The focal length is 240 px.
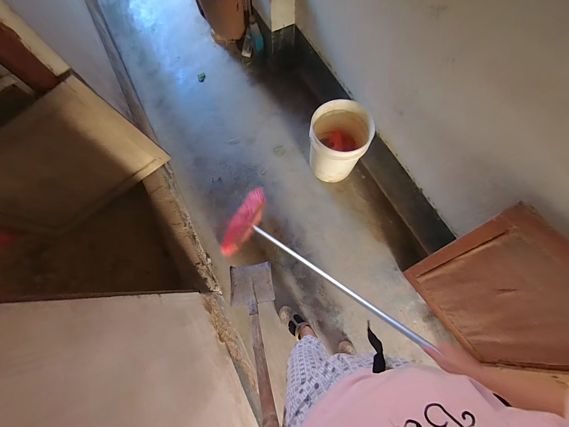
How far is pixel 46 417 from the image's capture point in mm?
284

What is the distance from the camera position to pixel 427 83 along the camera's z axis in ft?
2.851

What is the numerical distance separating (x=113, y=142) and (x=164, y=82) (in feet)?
3.281

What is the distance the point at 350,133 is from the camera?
1355 mm

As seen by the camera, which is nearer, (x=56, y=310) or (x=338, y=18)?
(x=56, y=310)

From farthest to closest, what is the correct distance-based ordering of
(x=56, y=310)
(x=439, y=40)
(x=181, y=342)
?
(x=439, y=40)
(x=181, y=342)
(x=56, y=310)

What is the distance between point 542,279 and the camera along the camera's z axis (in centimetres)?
71.5

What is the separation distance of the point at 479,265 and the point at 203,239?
4.325ft

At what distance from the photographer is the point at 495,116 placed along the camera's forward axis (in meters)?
0.697

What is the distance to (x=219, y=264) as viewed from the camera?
137.8 centimetres

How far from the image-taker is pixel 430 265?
1.103 m

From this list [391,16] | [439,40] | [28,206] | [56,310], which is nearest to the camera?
[56,310]

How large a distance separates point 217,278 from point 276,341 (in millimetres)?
462

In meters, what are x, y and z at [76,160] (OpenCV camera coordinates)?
(-0.977, -0.246, 1.120)

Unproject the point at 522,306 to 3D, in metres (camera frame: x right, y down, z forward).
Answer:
(0.804, 0.316, 0.811)

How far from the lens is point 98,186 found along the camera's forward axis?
1.282m

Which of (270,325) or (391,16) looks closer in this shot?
(391,16)

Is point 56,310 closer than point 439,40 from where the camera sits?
Yes

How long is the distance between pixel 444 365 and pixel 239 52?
2.180 meters

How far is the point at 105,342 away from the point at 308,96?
1697 mm

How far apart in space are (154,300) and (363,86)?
4.199 feet

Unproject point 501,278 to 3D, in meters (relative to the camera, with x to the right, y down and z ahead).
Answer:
(0.751, 0.225, 0.828)

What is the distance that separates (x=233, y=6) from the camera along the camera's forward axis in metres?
1.612
